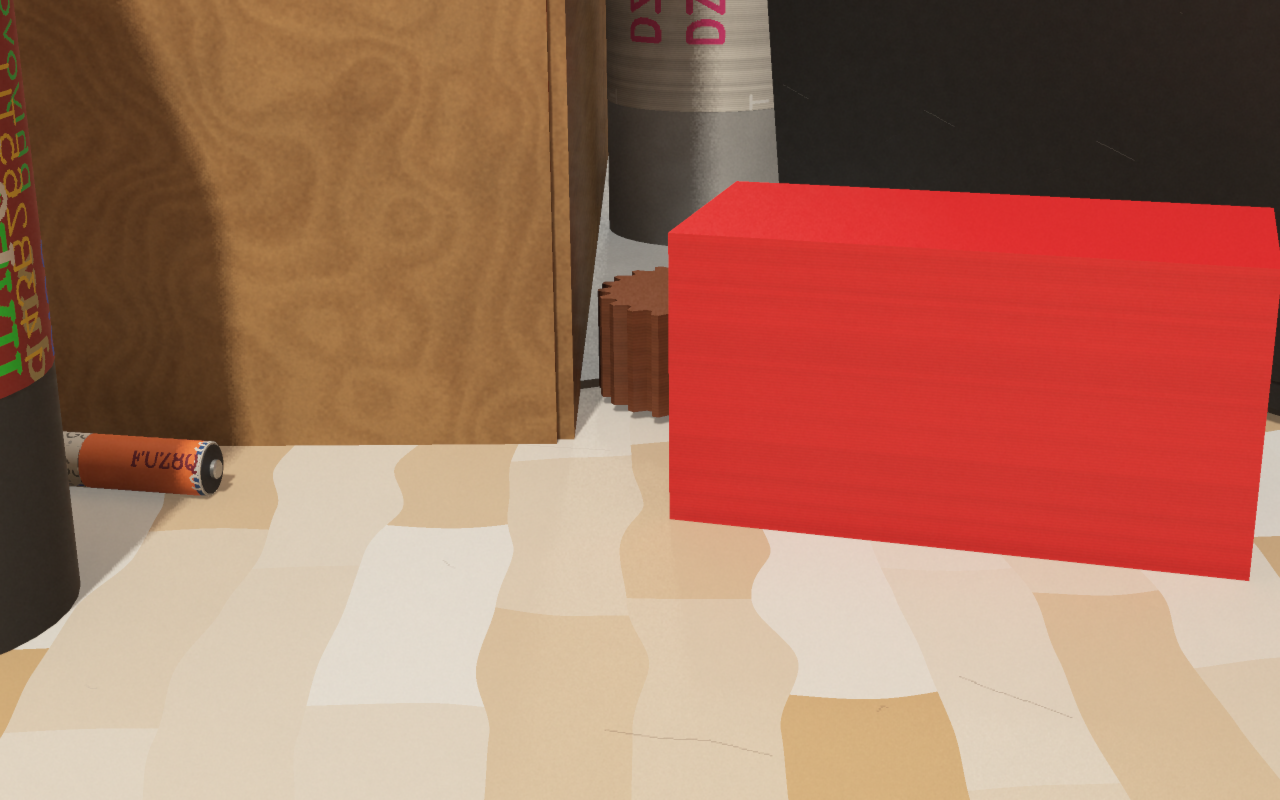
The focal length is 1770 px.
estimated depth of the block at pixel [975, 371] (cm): 29.9
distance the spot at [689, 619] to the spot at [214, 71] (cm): 14.5
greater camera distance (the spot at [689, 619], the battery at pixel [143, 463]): battery at pixel [143, 463]
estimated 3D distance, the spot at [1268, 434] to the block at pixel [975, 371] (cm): 10.0
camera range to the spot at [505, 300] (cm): 35.5
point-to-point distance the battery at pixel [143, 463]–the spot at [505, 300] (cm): 7.7
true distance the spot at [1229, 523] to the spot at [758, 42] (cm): 25.5
